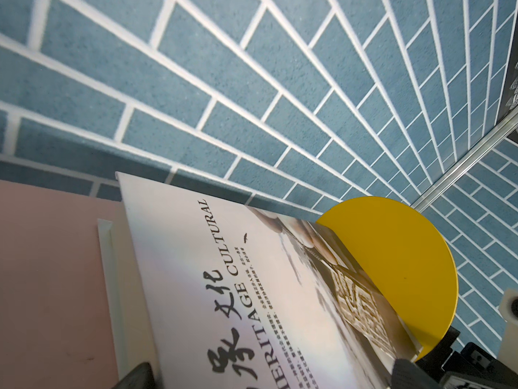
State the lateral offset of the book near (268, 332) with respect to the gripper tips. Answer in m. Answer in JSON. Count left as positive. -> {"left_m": 0.001}
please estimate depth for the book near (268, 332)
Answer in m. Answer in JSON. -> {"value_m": 0.138}
